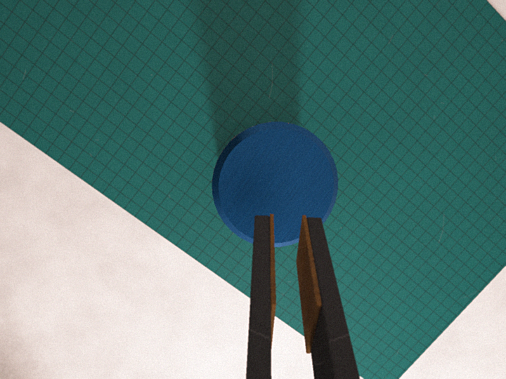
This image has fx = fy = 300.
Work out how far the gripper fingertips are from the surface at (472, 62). It measures 11.2 inches.
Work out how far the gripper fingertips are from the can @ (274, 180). It measures 2.5 inches.
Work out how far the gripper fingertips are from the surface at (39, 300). It measures 11.6 inches.
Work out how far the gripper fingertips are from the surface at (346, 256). It measures 8.3 inches.
